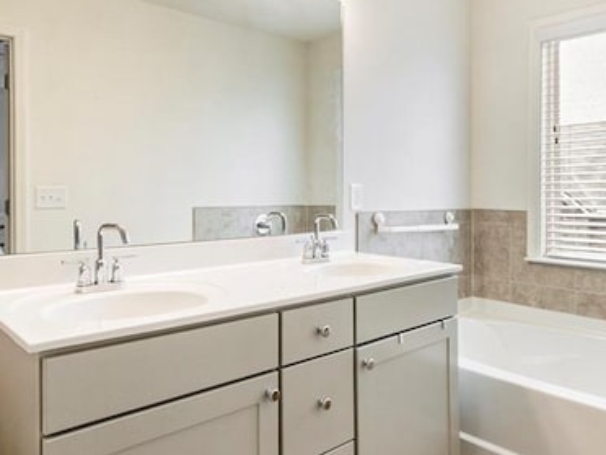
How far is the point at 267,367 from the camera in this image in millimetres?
1307

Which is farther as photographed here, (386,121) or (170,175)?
(386,121)

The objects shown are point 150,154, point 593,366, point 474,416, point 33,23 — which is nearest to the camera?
point 33,23

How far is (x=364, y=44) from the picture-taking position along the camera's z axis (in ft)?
7.84

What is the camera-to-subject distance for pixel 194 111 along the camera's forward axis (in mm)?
1804

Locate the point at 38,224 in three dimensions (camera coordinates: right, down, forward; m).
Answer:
(-0.77, -0.01, 1.40)

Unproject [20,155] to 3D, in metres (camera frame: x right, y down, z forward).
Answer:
(-0.81, -0.20, 1.36)

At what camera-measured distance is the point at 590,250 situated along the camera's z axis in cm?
278

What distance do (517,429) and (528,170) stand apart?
143 centimetres

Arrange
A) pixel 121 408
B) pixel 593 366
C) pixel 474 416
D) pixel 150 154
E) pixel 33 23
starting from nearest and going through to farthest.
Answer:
pixel 121 408
pixel 33 23
pixel 150 154
pixel 474 416
pixel 593 366

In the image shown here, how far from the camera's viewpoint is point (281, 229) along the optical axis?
2.10 meters

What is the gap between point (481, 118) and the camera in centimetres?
308

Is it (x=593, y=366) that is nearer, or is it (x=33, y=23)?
(x=33, y=23)

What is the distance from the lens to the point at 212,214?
1849 millimetres

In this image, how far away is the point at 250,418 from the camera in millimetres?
1272

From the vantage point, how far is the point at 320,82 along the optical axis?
2.22 m

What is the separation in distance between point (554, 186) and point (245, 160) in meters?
1.80

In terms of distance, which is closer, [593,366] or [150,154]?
[150,154]

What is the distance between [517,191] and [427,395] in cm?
157

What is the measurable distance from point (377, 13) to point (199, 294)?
1712 millimetres

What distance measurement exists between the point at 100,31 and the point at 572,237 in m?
2.51

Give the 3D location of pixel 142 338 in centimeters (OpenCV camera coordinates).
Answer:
(-35, 24, 106)

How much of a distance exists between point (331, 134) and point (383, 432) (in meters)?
1.23
